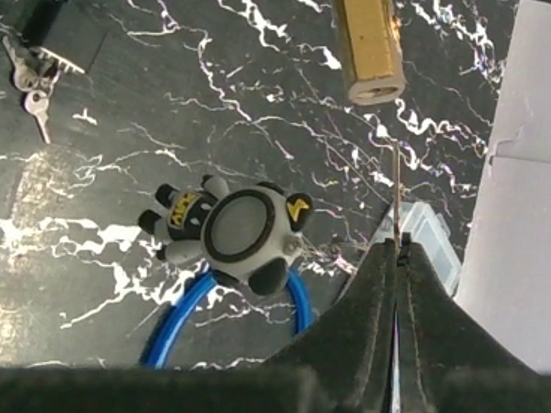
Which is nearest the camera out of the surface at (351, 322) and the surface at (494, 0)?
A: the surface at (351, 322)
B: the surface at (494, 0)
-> A
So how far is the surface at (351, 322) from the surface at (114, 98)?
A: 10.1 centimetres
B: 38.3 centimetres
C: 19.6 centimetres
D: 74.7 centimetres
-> B
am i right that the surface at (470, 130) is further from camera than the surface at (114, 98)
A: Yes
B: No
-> A
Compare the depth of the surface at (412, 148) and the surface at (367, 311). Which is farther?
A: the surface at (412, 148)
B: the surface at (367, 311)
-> A
